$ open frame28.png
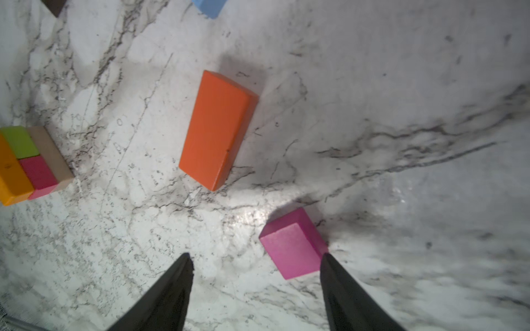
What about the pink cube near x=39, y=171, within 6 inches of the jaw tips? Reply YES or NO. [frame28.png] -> NO
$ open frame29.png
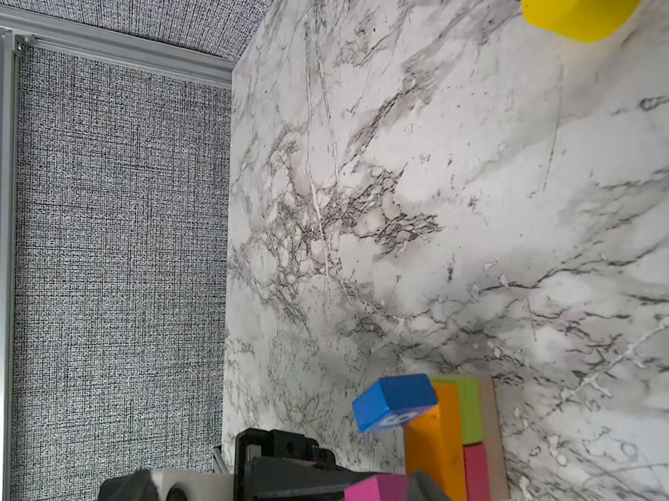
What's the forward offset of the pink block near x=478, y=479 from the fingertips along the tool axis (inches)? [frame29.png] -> 2.6
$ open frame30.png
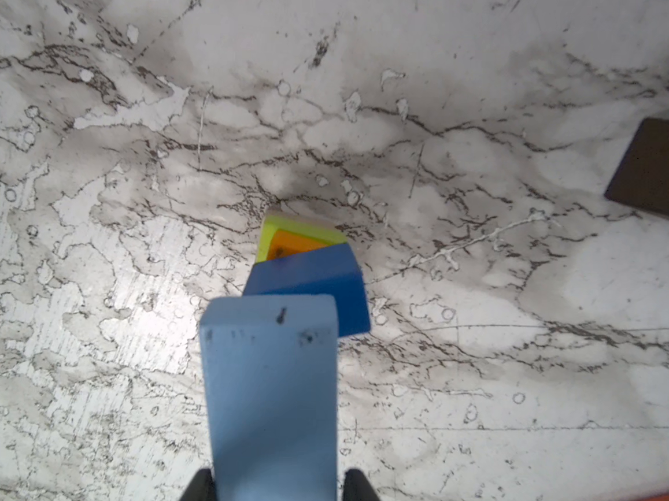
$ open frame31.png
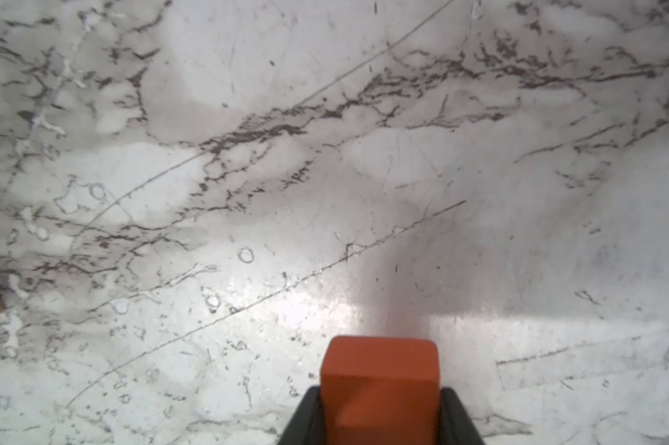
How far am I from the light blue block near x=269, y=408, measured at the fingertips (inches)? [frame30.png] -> 1.1
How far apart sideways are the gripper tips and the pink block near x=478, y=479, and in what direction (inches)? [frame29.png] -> right: 3.9
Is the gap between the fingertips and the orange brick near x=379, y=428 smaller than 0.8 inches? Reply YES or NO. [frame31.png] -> YES
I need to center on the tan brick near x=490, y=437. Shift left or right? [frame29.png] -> right
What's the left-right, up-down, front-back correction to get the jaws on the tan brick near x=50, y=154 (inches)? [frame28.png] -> left: 8.1, up: 0.3 and forward: 4.2
